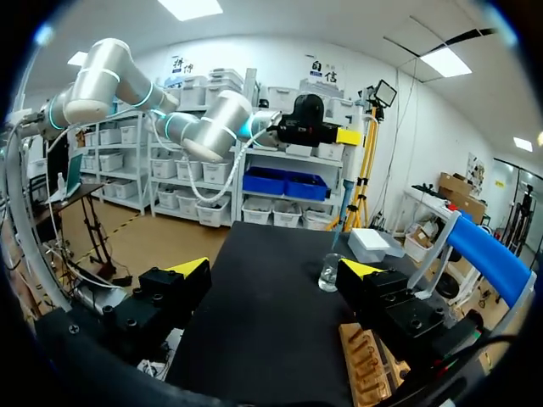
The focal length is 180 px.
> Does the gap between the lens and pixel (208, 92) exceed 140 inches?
no
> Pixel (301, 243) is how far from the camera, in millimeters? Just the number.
599
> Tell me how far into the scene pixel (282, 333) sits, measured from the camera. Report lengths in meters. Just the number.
0.271
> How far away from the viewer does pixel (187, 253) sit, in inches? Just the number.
58.9
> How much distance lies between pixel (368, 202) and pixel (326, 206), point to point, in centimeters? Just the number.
69.4
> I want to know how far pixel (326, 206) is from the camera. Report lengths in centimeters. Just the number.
232.4
